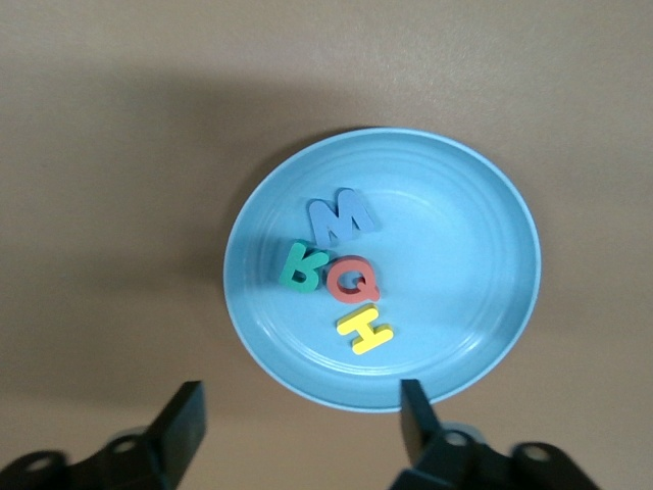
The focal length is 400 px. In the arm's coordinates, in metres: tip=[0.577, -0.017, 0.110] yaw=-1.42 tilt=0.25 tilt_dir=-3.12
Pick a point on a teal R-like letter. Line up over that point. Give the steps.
Teal R-like letter: pixel (300, 276)
Going straight down, the gripper lands at: (316, 280)
Gap right in the picture ≈ -0.011 m
Gap up in the picture ≈ 0.001 m
Picture right, in the arm's axes = (cos(yaw), sin(yaw)) = (cos(-1.42), sin(-1.42)) = (0.150, -0.989)
Picture up, in the arm's axes = (-sin(yaw), cos(yaw)) = (0.989, 0.150)
Move = gap right * picture right + gap up * picture up = -0.011 * (0.150, -0.989) + 0.001 * (0.989, 0.150) = (-0.001, 0.011) m
Target = tip + move = (0.577, -0.017) + (-0.001, 0.011) = (0.576, -0.006) m
Distance to move = sqrt((-0.001)^2 + 0.011^2) = 0.011 m
Lined up to begin with (within 0.02 m)? 0.011 < 0.02, so yes
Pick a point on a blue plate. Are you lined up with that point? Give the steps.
Blue plate: pixel (452, 247)
Going straight down, the gripper lands at: (316, 280)
Gap right in the picture ≈ 0.089 m
Gap up in the picture ≈ 0.021 m
Picture right, in the arm's axes = (cos(yaw), sin(yaw)) = (cos(-1.42), sin(-1.42)) = (0.150, -0.989)
Picture up, in the arm's axes = (-sin(yaw), cos(yaw)) = (0.989, 0.150)
Move = gap right * picture right + gap up * picture up = 0.089 * (0.150, -0.989) + 0.021 * (0.989, 0.150) = (0.034, -0.085) m
Target = tip + move = (0.577, -0.017) + (0.034, -0.085) = (0.611, -0.102) m
Distance to move = sqrt(0.034^2 + (-0.085)^2) = 0.092 m
Lined up (within 0.02 m)? 0.092 >= 0.02, so no
